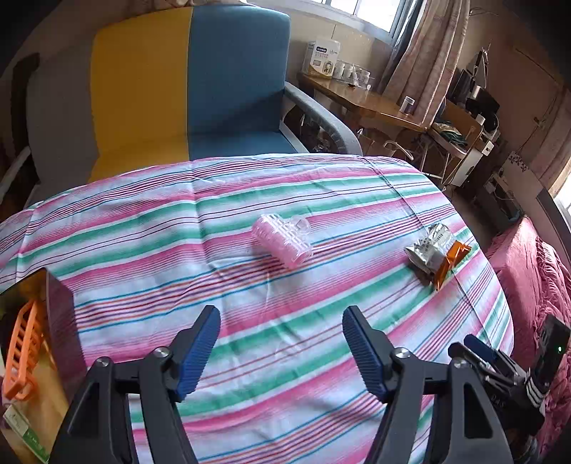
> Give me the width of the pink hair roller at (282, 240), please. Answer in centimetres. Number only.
6.9
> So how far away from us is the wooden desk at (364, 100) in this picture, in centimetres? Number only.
72.3
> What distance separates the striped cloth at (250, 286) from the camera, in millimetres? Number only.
221
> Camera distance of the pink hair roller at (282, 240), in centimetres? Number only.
22.7
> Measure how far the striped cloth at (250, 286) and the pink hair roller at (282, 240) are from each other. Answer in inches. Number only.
2.3
